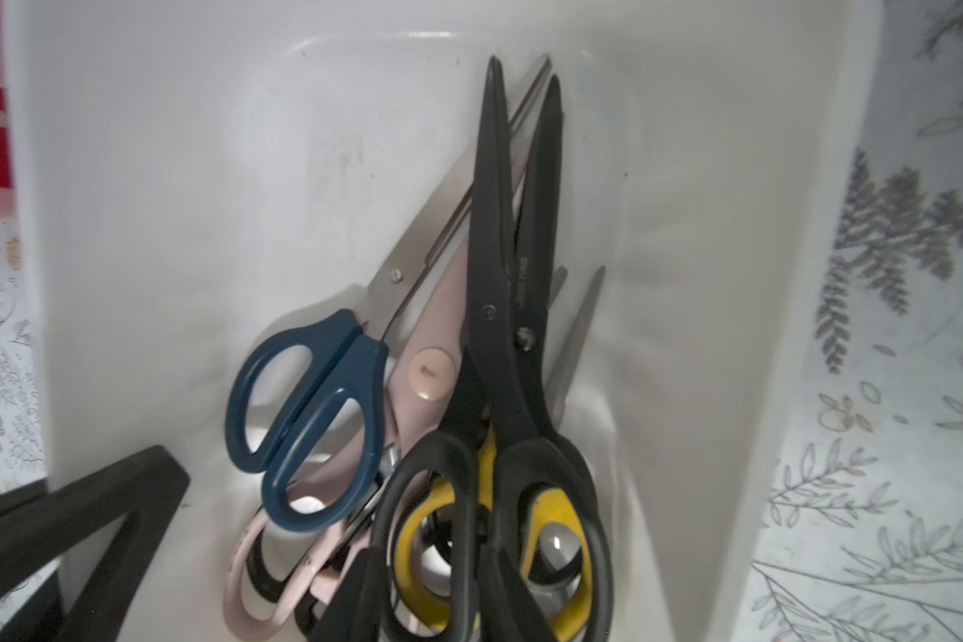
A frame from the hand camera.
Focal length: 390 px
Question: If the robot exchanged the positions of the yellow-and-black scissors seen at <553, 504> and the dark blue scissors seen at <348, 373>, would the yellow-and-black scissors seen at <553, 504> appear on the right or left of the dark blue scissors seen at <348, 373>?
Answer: left

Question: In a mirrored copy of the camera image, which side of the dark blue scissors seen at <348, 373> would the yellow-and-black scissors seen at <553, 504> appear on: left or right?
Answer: left

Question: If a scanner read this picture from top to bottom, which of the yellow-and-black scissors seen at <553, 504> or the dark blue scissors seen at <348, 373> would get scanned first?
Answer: the dark blue scissors

